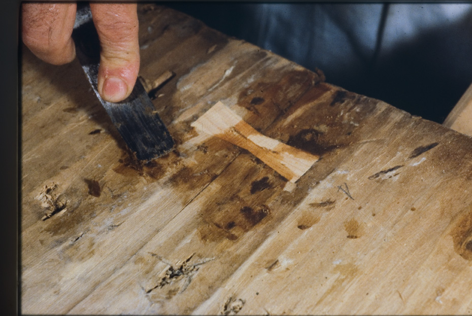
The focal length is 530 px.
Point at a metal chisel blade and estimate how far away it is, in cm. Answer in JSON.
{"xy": [128, 109], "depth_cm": 23.3}
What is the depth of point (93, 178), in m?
0.224
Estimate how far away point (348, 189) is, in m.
0.211
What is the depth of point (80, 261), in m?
0.201
